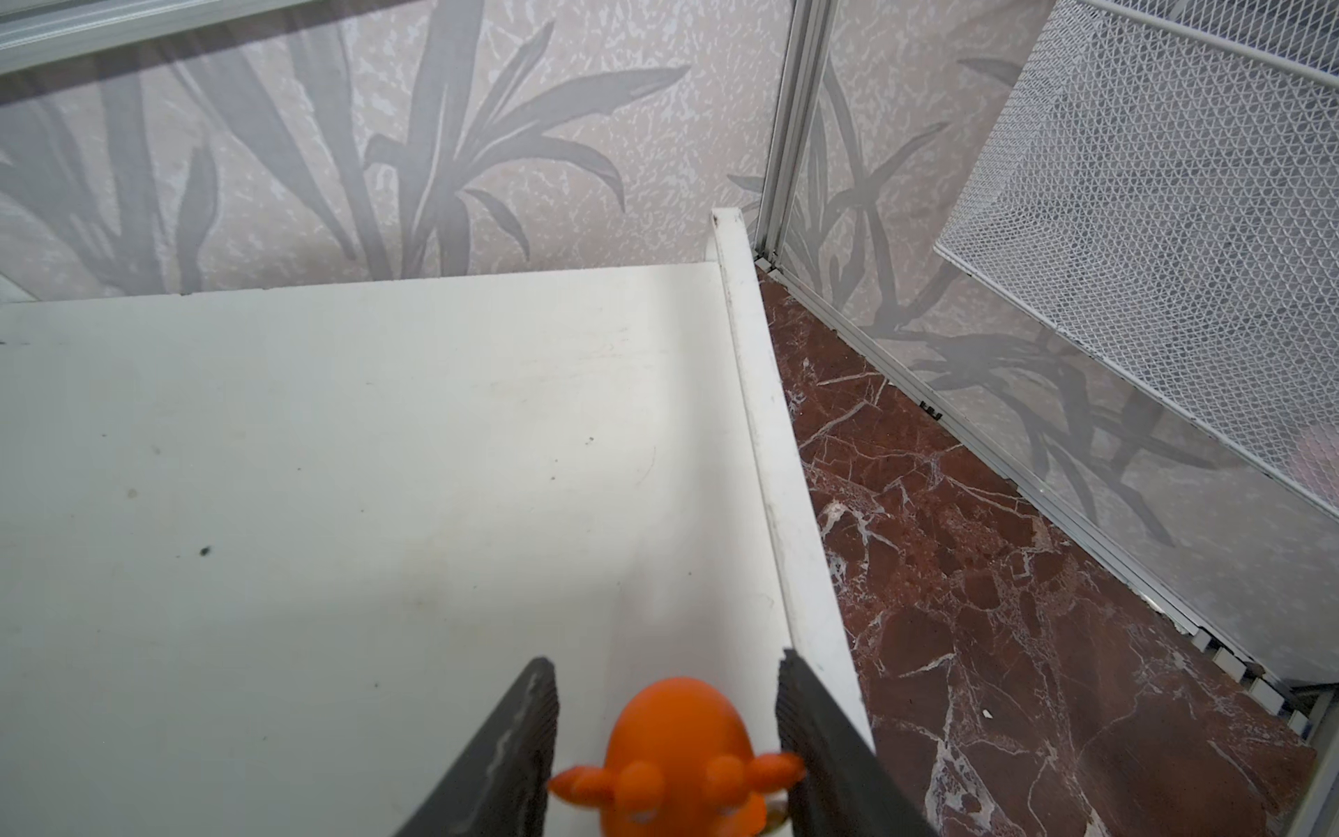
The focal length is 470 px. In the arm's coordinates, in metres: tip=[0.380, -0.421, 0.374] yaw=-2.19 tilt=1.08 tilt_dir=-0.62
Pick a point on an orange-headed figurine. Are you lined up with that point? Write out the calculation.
Orange-headed figurine: pixel (677, 754)
Spot straight below the gripper: (663, 688)
Error right in the picture ≈ 0.003 m
Error up in the picture ≈ -0.010 m
Picture right, in the arm's axes = (cos(yaw), sin(yaw)) = (cos(-2.19), sin(-2.19)) = (-0.580, -0.814)
Picture up, in the arm's axes = (-sin(yaw), cos(yaw)) = (0.814, -0.580)
Move = error right * picture right + error up * picture up = 0.003 * (-0.580, -0.814) + (-0.010) * (0.814, -0.580) = (-0.010, 0.003) m
New position = tip + move = (0.380, -0.421) + (-0.010, 0.003) = (0.370, -0.418) m
Length of the move = sqrt((-0.010)^2 + 0.003^2) = 0.010 m
Lined up (within 0.02 m)? 0.010 < 0.02, so yes
